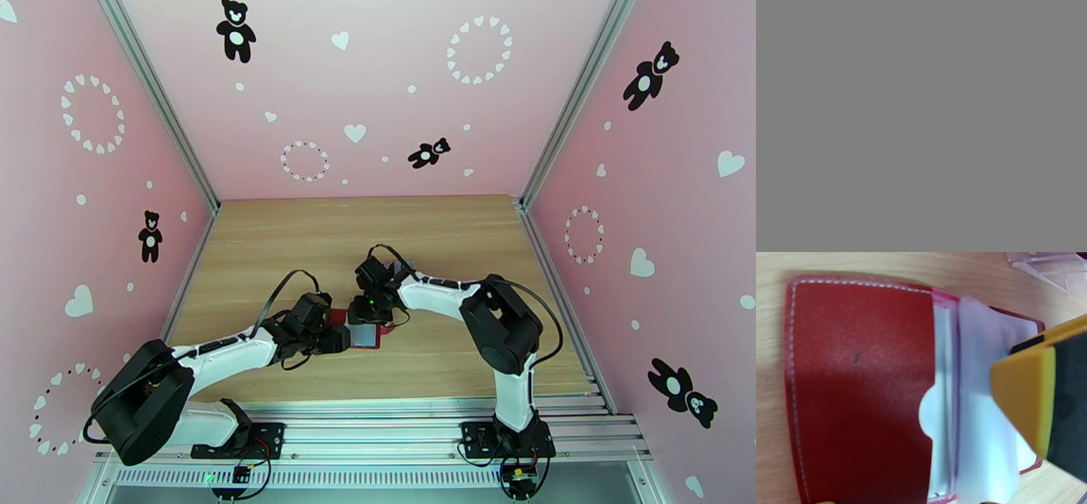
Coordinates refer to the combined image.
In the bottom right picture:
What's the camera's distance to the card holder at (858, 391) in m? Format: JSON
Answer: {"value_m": 0.082}
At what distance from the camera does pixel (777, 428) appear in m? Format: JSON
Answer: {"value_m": 0.076}
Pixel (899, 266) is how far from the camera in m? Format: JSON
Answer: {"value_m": 0.098}
